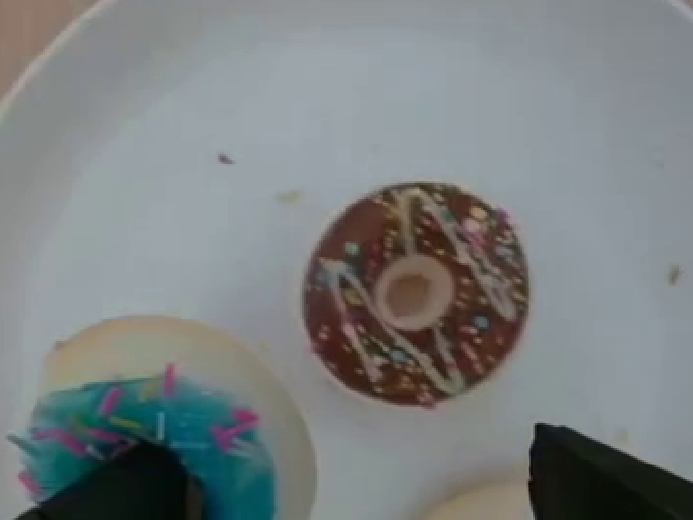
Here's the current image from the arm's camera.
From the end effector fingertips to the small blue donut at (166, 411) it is 0.036 metres.
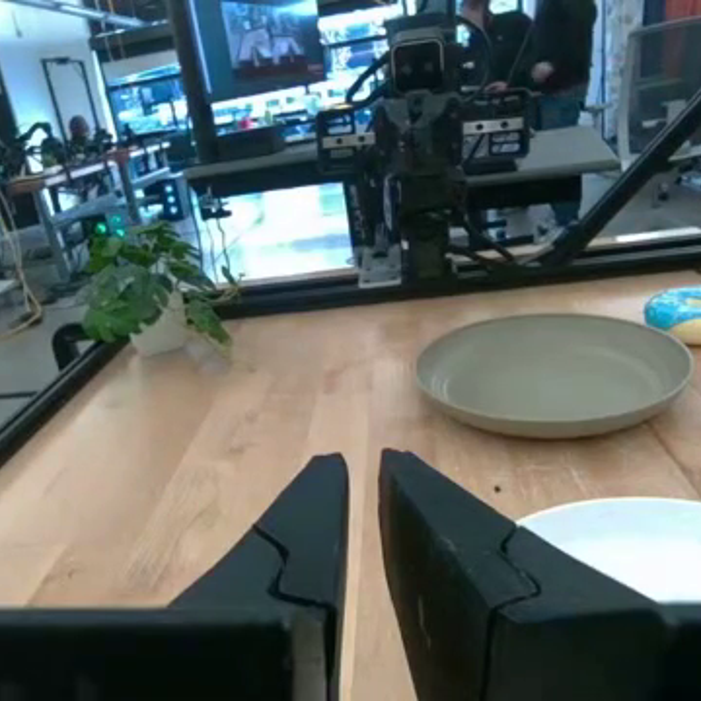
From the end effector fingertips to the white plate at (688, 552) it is 0.272 metres.
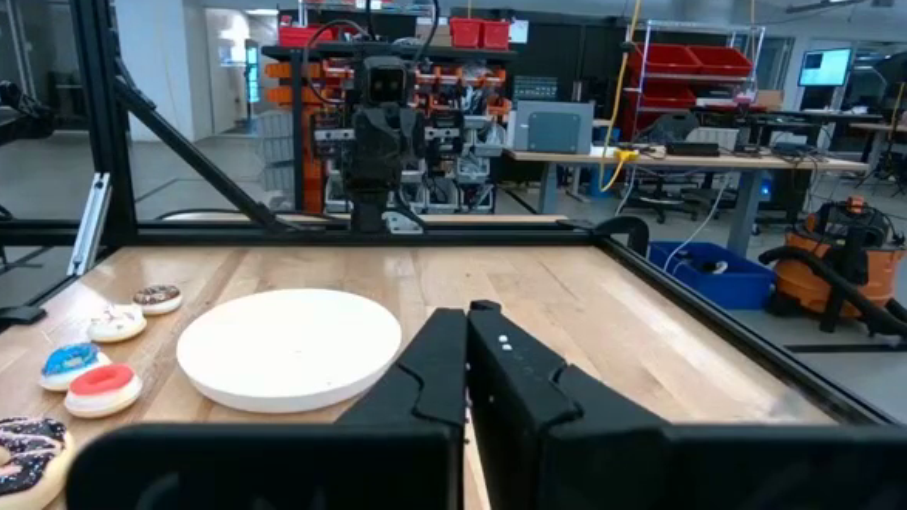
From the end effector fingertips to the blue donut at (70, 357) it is 0.427 metres.
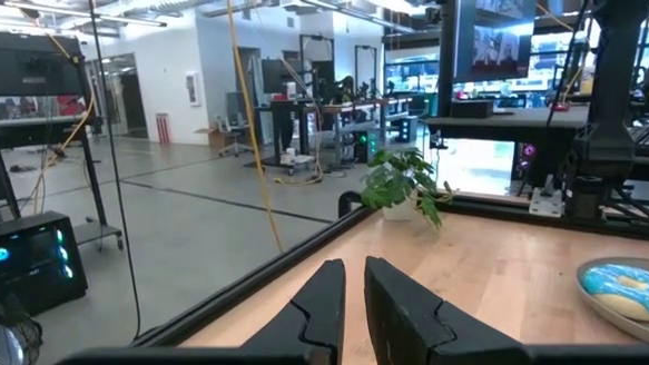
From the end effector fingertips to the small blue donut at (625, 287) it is 0.432 metres.
